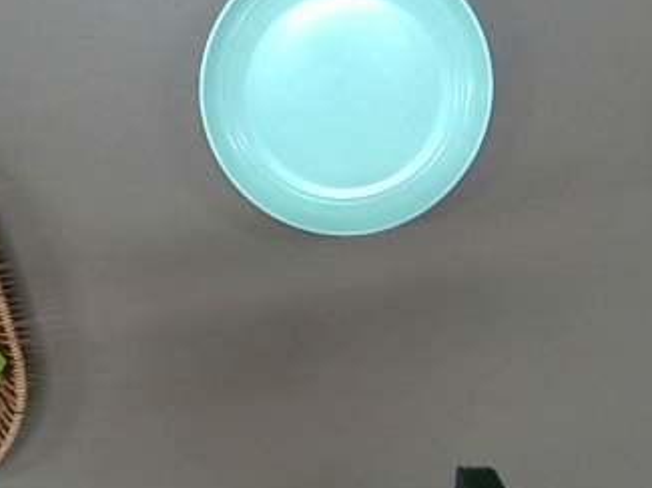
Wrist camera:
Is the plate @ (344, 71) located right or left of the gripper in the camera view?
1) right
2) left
1
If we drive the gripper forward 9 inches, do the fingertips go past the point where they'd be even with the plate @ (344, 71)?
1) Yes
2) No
2
